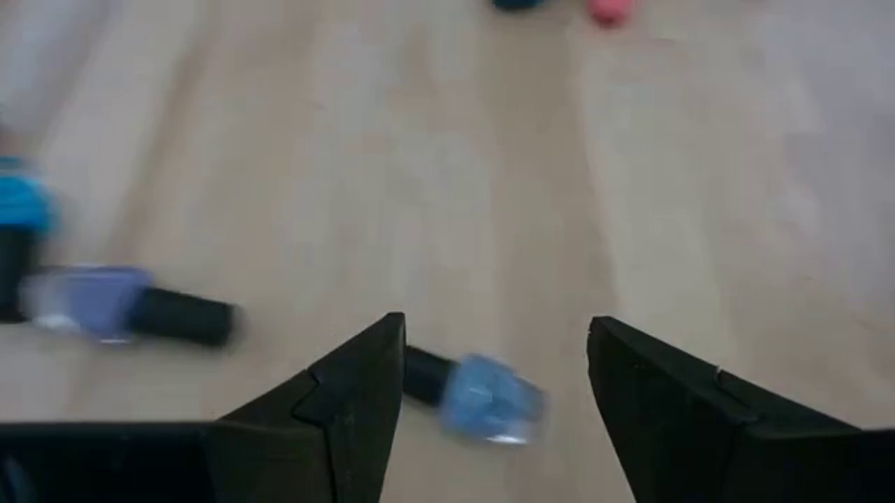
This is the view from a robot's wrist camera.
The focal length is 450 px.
Q: If the robot's leftward approach in the camera view was meant to end in line with the dark cap seen at (175, 315), which error did it make, stopped short or overshot?
A: stopped short
Q: To shove the dark cap seen at (175, 315) toward the middle of the image, which side of it do you press on, left or right?
A: left
Q: Rejecting the object shown lower in the frame, which of the dark cap seen at (175, 315) or the blue nail polish bottle seen at (490, 403) would be chosen?
A: the dark cap
